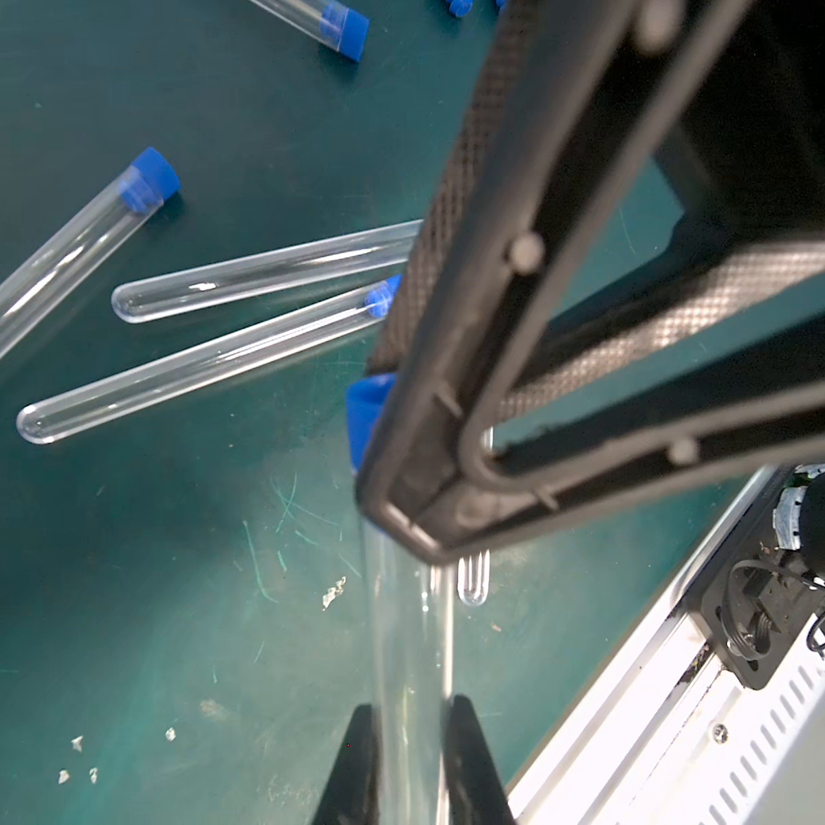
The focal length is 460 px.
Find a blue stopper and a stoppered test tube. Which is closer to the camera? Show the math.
Blue stopper: at (144, 193), depth: about 17.7 cm
Stoppered test tube: at (345, 36), depth: about 20.3 cm
Depths: 17.7 < 20.3
Closer: blue stopper
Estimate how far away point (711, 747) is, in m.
0.261
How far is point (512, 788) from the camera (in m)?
0.223
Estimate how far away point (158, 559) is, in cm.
18.0
